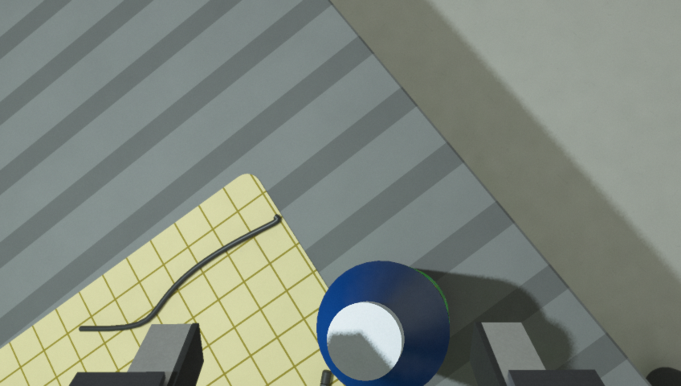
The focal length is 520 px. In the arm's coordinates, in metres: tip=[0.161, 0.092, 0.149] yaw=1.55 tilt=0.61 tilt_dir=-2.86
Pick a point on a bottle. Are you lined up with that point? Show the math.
Bottle: pixel (378, 330)
Where the gripper would land if lowered straight down: (366, 324)
Gap right in the picture ≈ 0.005 m
Gap up in the picture ≈ -0.002 m
Picture right, in the arm's axes = (cos(yaw), sin(yaw)) = (cos(1.55), sin(1.55)) = (0.021, 1.000)
Picture up, in the arm's axes = (-sin(yaw), cos(yaw)) = (-1.000, 0.021)
Move = gap right × picture right + gap up × picture up = 0.005 × (0.021, 1.000) + (-0.002) × (-1.000, 0.021) = (0.002, 0.005) m
Goal = tip + move = (0.161, 0.092) + (0.002, 0.005) = (0.163, 0.097) m
Distance to move = √(0.002² + 0.005²) = 0.005 m
Lined up (within 0.02 m)? 0.005 < 0.02, so yes
